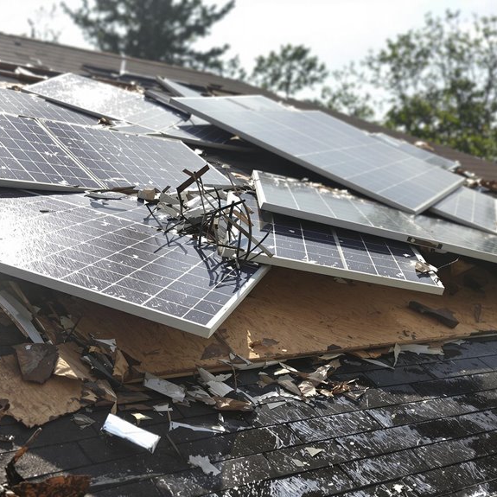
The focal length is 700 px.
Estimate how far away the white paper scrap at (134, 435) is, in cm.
471.9
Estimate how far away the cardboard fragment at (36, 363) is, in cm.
509.4
